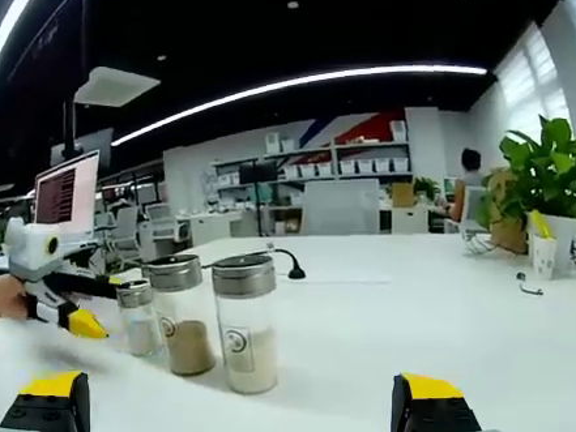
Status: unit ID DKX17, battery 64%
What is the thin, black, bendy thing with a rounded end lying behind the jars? It looks like a black cable or a small gooseneck device, though I can't tell exactly which.
What depth does the camera see the monitor at pixel [65, 196] at? [m] approx. 0.589 metres
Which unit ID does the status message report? DKX17
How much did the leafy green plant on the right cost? Can't tell from the photo.
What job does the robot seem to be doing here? It seems to be handling or arranging the jars on the white table.
